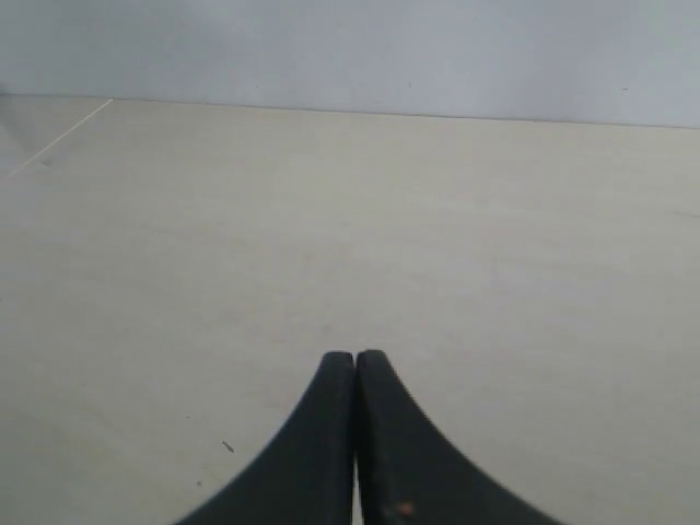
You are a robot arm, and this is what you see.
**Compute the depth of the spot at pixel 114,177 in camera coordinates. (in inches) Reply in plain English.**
That's 30.3 inches.

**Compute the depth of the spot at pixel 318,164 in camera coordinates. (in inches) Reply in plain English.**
That's 27.0 inches.

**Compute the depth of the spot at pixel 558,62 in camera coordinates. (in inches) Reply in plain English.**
That's 23.1 inches.

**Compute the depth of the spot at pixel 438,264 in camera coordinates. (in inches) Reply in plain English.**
That's 20.2 inches.

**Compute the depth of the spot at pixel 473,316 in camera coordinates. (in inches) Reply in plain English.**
That's 18.1 inches.

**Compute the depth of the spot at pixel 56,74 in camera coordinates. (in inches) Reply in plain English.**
That's 39.8 inches.

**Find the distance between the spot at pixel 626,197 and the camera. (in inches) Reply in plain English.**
That's 20.5 inches.

